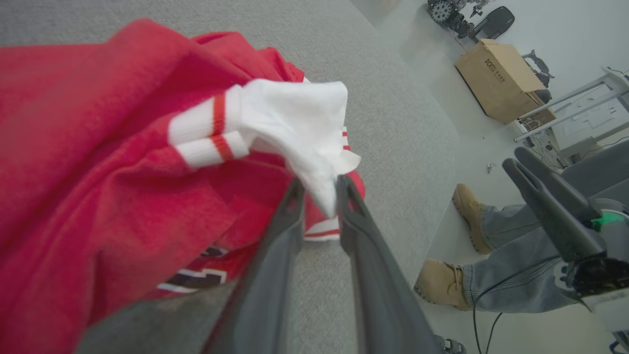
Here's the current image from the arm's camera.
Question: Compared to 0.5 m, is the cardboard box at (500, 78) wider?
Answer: Yes

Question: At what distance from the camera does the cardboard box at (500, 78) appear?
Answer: 173.2 cm

